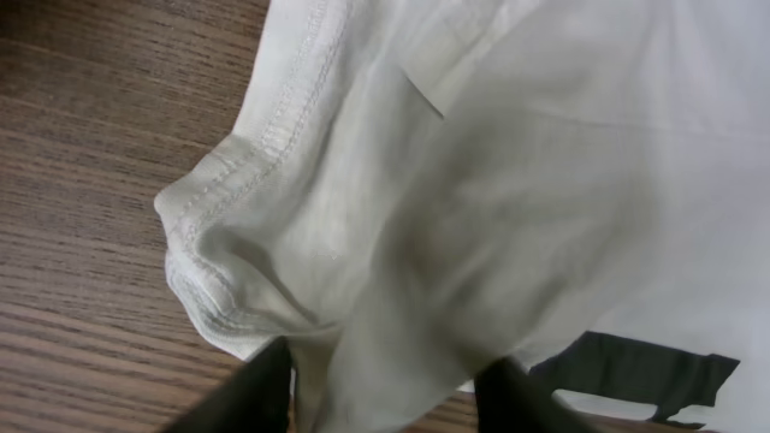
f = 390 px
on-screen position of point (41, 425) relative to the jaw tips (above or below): Below.
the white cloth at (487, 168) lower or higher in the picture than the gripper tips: Higher.
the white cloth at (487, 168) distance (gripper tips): 6.6 cm.
